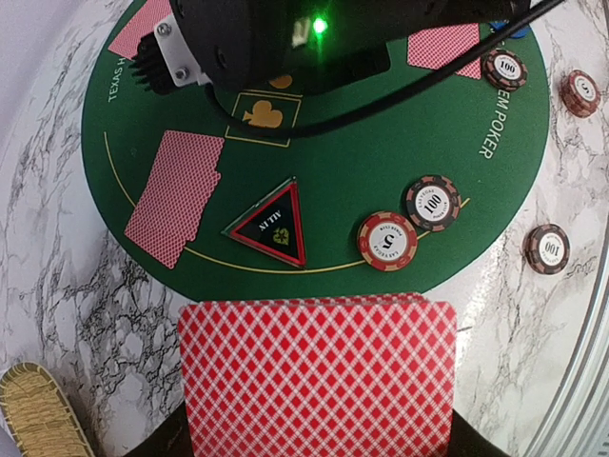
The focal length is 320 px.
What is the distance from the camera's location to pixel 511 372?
206mm

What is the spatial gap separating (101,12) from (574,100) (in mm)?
565

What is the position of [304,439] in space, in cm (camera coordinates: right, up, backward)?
(-0.1, -4.5, -6.2)

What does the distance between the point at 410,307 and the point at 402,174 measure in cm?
18.5

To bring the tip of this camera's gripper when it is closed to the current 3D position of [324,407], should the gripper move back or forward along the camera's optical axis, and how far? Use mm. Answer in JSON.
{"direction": "back", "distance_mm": 31}

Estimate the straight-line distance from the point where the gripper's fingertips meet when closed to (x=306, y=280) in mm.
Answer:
140

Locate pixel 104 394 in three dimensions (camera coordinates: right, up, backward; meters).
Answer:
(-0.206, -0.159, -0.248)

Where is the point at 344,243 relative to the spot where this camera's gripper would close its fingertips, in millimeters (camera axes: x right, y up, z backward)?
(24, 47, -138)

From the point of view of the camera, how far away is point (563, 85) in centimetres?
21.6

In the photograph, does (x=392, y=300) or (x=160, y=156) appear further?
(x=160, y=156)

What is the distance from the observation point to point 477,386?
209 millimetres

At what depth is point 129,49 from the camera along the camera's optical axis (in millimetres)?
279

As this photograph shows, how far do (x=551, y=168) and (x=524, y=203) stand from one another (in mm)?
45

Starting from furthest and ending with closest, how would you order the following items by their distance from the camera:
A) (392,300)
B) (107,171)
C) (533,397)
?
(107,171)
(533,397)
(392,300)

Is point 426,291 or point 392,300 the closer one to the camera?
point 392,300

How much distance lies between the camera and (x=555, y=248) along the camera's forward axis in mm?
200

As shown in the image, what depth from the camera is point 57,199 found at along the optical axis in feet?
0.91

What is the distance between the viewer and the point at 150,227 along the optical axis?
25.3 centimetres

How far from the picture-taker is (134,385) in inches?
9.63

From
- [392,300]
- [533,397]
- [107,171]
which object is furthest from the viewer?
[107,171]

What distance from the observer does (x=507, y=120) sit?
0.22 m

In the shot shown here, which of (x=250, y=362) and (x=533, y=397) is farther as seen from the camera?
(x=533, y=397)

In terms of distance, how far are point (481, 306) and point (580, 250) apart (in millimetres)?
109

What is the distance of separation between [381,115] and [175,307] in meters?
0.23

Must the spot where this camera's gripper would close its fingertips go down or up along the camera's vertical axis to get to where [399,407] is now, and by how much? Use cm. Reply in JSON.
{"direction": "up", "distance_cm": 1.7}

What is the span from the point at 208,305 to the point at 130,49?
14.00 inches

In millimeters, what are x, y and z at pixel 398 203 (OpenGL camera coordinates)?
(64, 23, -228)
